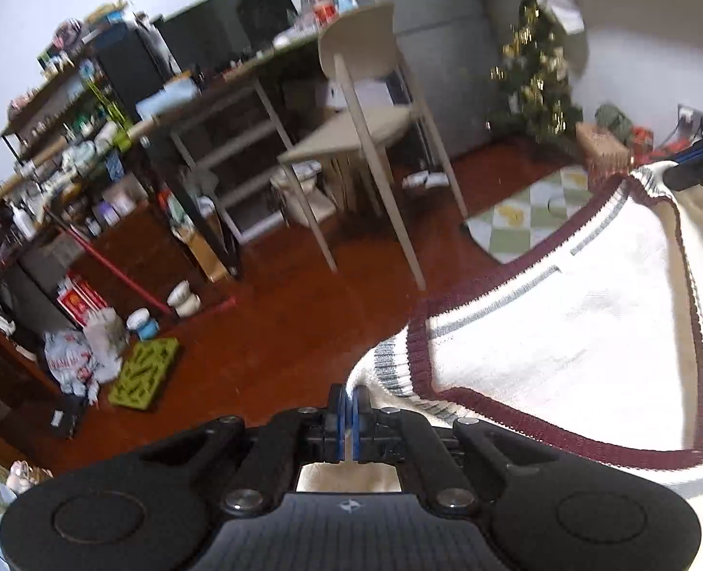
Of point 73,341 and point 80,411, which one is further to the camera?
point 73,341

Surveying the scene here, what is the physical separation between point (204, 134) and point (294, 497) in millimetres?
1691

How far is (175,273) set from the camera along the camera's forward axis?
1449 millimetres

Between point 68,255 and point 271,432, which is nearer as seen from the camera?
point 271,432

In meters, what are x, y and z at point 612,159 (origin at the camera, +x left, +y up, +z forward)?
(-0.813, 0.412, 0.854)

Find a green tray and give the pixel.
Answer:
[147, 372]

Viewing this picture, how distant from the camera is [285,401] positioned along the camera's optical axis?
92.1 cm

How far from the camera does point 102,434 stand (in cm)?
109.0

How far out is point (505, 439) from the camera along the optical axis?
0.264 feet

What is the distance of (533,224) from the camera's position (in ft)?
3.37

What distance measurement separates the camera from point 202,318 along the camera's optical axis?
54.00 inches

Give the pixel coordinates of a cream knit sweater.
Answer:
(568, 322)

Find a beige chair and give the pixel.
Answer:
(366, 120)

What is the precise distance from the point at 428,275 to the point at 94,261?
54.41 inches

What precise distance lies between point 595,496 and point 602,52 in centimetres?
150.1

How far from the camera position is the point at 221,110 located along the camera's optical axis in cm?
140.7

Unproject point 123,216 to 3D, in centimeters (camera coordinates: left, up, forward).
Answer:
(95.8, 30.8, 127.3)

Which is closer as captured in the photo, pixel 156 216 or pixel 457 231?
pixel 457 231

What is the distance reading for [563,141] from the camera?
44.35 inches

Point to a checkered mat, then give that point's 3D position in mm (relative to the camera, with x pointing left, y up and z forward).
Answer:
[529, 216], at (-585, 235, 1062)

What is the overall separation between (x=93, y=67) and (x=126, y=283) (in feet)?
3.31
